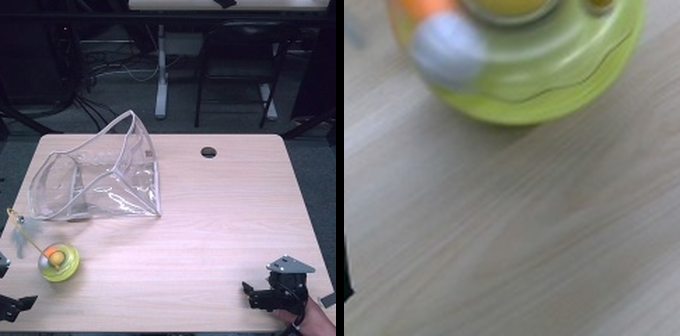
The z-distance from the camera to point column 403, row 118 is 214 mm.
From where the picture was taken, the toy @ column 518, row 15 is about 158 mm away.
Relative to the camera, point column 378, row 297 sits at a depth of 199 mm.
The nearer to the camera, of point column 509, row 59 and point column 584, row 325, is point column 509, row 59.
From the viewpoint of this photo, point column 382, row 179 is 209 mm away.
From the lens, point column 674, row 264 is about 196 mm away.
